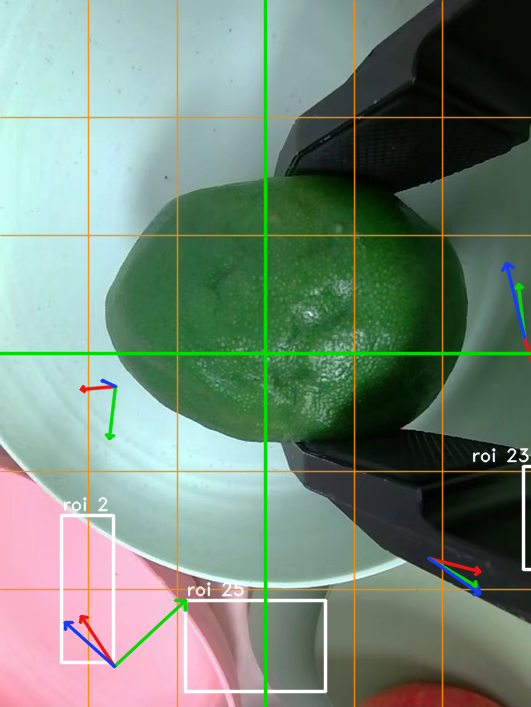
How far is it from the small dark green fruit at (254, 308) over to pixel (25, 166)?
approx. 11.7 centimetres
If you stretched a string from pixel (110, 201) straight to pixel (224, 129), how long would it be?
approx. 4.4 centimetres
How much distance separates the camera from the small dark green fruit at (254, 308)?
approx. 7.1 centimetres
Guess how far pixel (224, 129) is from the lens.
approx. 11.7 centimetres
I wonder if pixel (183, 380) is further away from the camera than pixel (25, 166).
no
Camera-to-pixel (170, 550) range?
approx. 13.3 centimetres
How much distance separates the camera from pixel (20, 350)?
approx. 15.8 centimetres
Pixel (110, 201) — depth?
approx. 13.6 centimetres
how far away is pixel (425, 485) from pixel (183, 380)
approx. 4.3 centimetres
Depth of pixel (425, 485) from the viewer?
approx. 5.9 centimetres
